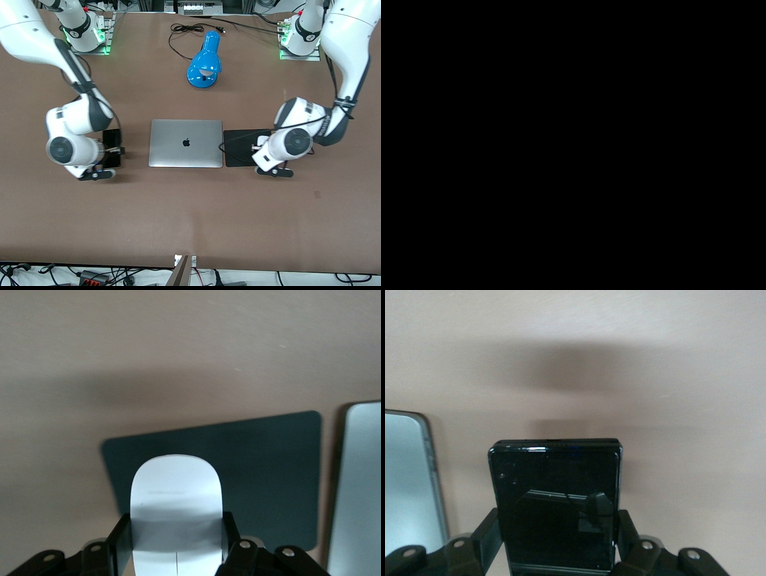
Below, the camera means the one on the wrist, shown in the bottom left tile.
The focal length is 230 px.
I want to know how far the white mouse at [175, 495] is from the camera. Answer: 0.146 m
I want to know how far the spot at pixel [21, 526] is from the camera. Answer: 0.250 m
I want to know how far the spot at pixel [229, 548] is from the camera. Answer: 0.118 m
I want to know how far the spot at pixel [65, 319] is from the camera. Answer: 0.185 m
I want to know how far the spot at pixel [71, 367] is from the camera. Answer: 0.197 m
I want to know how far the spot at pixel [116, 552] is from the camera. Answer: 0.120 m
